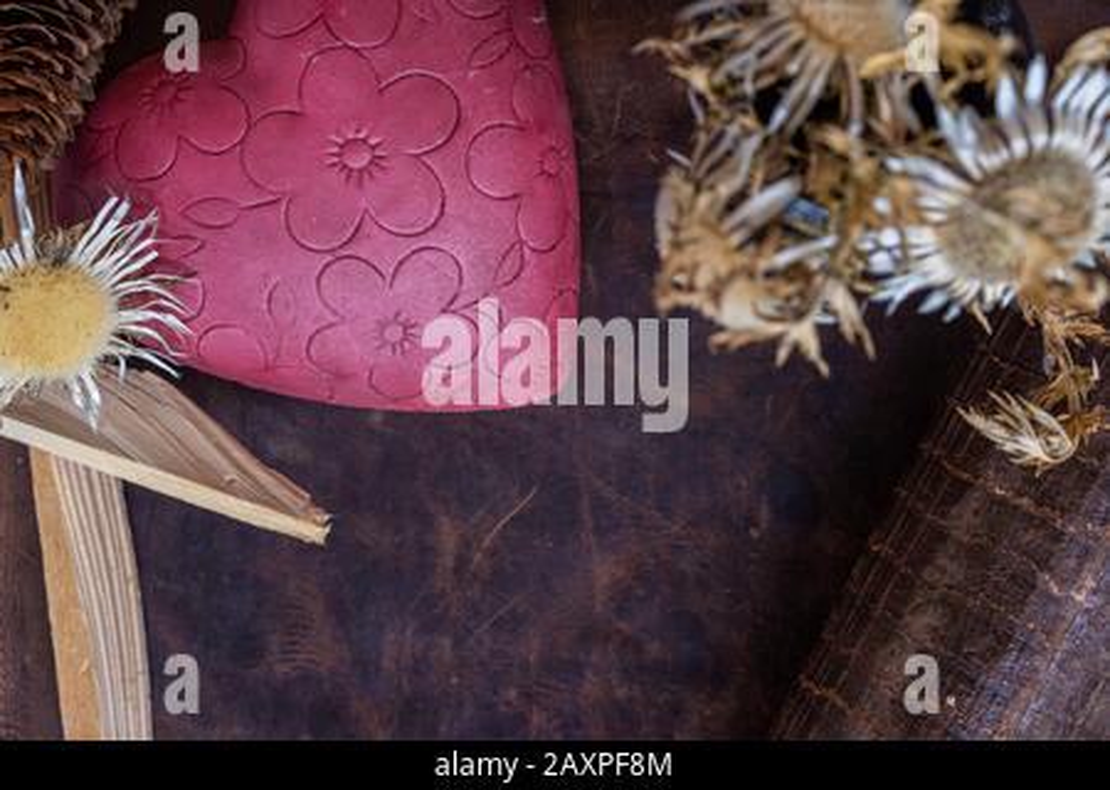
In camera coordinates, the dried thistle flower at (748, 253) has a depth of 34.6 cm.
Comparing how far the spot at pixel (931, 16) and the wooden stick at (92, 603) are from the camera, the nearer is the spot at pixel (931, 16).
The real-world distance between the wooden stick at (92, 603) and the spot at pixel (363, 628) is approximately 7.0 cm.
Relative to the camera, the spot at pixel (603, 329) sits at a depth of 50.2 cm.
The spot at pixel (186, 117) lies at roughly 43.2 cm from the camera.
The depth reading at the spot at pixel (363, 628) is 52.3 cm.
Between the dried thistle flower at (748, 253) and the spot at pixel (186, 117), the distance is 14.4 cm.
